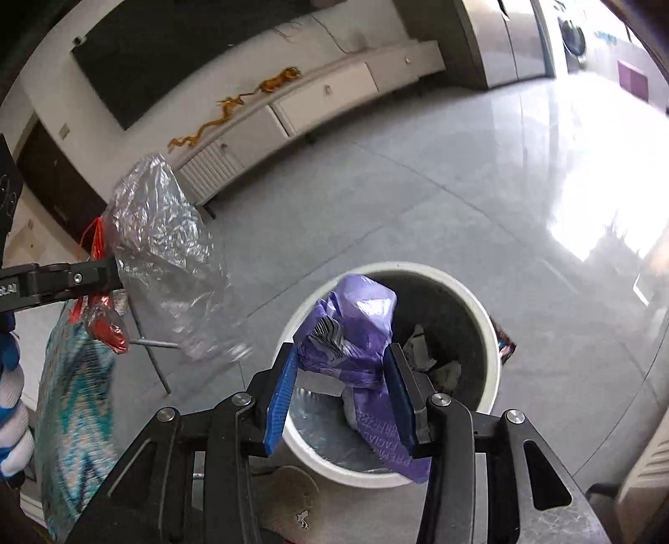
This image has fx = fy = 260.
pixel (554, 267) further from lens than pixel (367, 186)
Write 1 for yes and 0 for no.
0
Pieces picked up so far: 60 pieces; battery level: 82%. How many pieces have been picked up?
60 pieces have been picked up so far.
In terms of distance from the camera, does the white bin near (481, 318) exceed the purple wrapper near (356, 331)? Write 1 for yes and 0 for no.
1
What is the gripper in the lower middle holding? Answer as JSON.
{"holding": "purple wrapper"}
What depth would a depth sensor at the camera report for pixel (313, 173)? Round it.
112 centimetres
How much distance separates the camera from pixel (335, 321)? Round it.
12 centimetres
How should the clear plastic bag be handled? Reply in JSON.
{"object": "clear plastic bag", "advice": "Pinch a bunched-up part firmly and lift slowly, as it is thin and can slip or snag."}
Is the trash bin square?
No, the trash bin is round.
